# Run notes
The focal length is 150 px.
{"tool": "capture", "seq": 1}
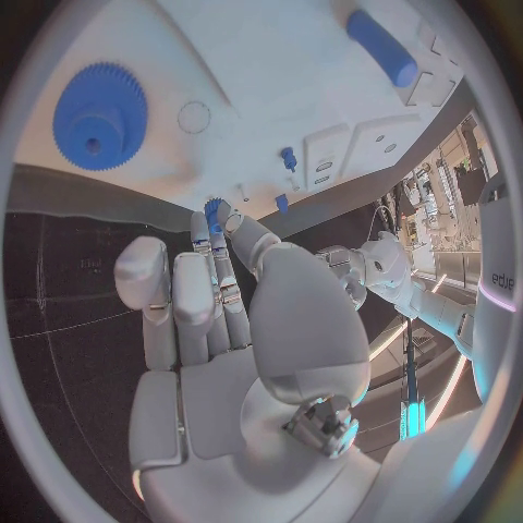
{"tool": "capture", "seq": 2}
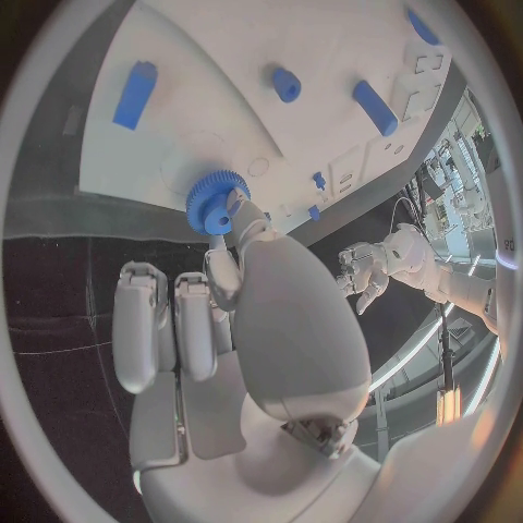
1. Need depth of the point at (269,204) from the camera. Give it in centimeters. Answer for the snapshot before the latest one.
26.5
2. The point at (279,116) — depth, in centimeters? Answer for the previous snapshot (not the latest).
9.8
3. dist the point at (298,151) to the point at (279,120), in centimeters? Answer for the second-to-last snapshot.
5.4
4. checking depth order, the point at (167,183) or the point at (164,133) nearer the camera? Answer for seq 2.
point at (164,133)
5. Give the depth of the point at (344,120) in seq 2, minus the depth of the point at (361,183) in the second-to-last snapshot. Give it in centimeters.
-18.1
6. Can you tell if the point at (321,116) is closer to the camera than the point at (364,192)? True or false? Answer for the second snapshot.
True.
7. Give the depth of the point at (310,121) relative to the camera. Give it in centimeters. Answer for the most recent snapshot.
9.5
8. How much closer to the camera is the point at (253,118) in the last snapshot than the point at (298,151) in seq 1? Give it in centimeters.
5.5
